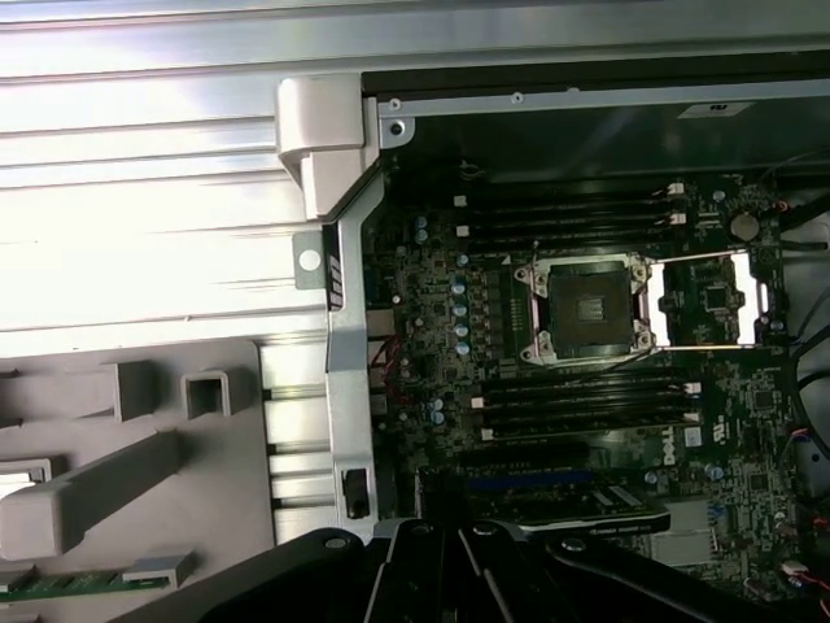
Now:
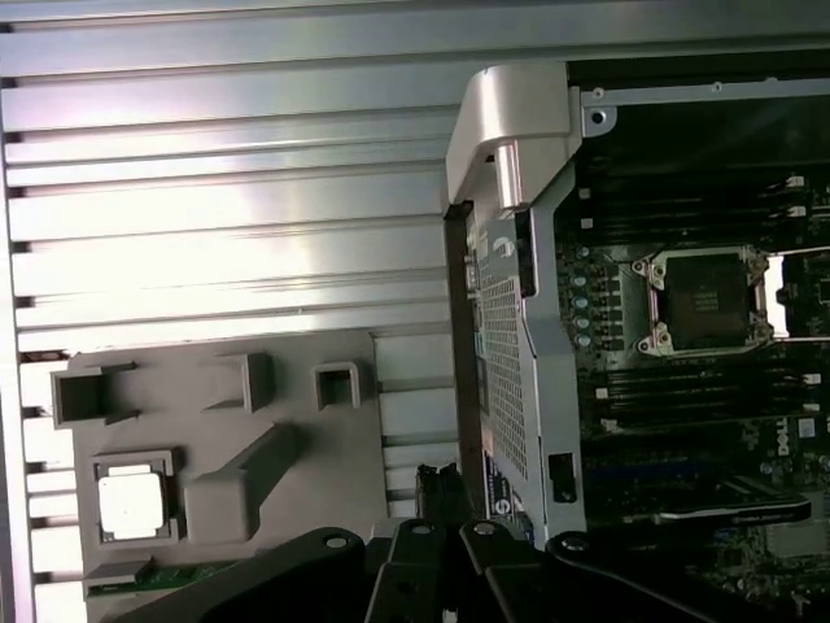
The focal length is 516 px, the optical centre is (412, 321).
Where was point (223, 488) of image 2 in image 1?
[35, 502]
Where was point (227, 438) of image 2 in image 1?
[111, 445]
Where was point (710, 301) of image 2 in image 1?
[593, 309]
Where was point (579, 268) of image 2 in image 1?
[460, 275]
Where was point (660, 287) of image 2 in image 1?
[543, 295]
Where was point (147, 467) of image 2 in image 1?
[26, 476]
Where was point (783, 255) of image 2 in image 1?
[664, 262]
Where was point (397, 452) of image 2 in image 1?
[284, 460]
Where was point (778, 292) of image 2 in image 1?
[661, 300]
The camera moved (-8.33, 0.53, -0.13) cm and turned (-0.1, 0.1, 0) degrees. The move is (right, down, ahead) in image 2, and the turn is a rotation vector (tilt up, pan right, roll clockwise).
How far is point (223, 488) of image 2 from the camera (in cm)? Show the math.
In image 1: (35, 502)
Lens distortion: small
Corrected for the turn = (35, 502) rotated by (0.1, -0.1, 0) degrees = (34, 501)
Disparity in x = 34 − 223 = -189 px
Pixels from centre = 34 − 412 = -378 px
Depth = (focal length × move right − pixels from centre × move ahead) ÷ disparity = (516 × (-8.33) − (-378) × (-0.13)) ÷ (-189) = (-4298.28 − 49.14) ÷ (-189) = -4347.42 ÷ (-189) = 23.0 cm
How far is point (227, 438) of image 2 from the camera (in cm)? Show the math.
In image 1: (111, 445)
Lens distortion: small
Corrected for the turn = (111, 445) rotated by (0.1, -0.1, 0) degrees = (110, 444)
Disparity in x = 110 − 227 = -117 px
Pixels from centre = 110 − 412 = -302 px
Depth = (focal length × move right − pixels from centre × move ahead) ÷ disparity = (516 × (-8.33) − (-302) × (-0.13)) ÷ (-117) = (-4298.28 − 39.26) ÷ (-117) = -4337.54 ÷ (-117) = 37.1 cm
